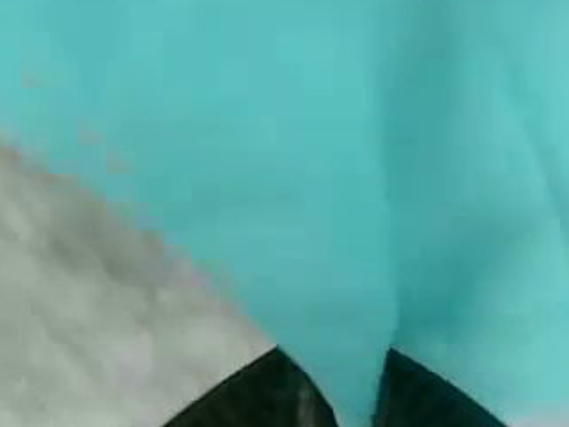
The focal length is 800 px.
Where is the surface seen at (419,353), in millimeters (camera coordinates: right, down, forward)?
(21, 23, 127)

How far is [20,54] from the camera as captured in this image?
0.351 feet

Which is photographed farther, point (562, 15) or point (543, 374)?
point (543, 374)

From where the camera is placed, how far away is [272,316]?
0.13 meters

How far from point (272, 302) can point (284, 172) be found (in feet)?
0.09

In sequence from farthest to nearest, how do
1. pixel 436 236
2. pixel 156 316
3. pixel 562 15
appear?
pixel 156 316 > pixel 436 236 > pixel 562 15

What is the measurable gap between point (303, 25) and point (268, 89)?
0.034 ft

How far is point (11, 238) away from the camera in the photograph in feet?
0.44

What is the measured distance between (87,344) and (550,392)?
82 mm

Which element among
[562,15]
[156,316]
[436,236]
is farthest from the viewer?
[156,316]

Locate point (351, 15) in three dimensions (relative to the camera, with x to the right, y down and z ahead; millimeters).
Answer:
(8, -23, 93)

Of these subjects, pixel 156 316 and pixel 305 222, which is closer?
pixel 305 222

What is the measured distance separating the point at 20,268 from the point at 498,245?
3.12 inches

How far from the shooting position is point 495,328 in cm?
11.8

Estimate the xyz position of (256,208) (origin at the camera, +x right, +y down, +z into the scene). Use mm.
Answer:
(-4, -1, 115)

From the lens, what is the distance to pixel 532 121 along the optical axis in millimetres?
95

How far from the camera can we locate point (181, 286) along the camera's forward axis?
133 mm

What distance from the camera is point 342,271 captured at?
0.12 meters

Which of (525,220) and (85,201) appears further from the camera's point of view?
(85,201)

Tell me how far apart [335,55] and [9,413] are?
11.5 cm

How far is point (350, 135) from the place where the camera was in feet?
0.34

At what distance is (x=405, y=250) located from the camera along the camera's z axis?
11.4 centimetres

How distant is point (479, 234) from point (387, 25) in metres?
0.03
